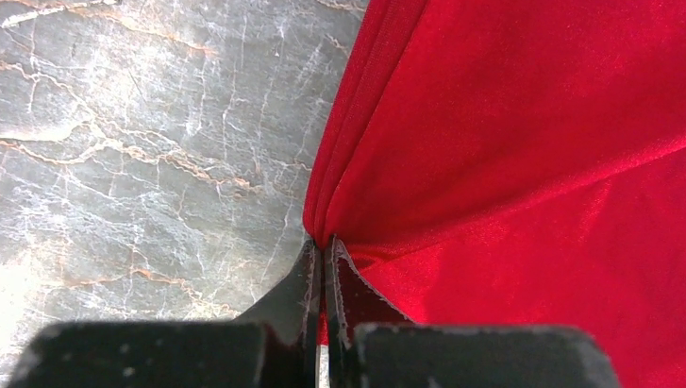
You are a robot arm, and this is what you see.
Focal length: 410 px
Where along the depth axis is pixel [309, 128], counting from the camera?
A) 8.0 cm
B) 13.7 cm
B) 13.7 cm
Where along the depth axis is pixel [470, 341], counting from the camera?
A) 1.5 cm
B) 3.3 cm
B) 3.3 cm
Where along the depth axis is pixel [422, 271], counting from the camera?
A) 15.8 cm
B) 8.9 cm
C) 5.0 cm
D) 27.9 cm
A) 15.8 cm
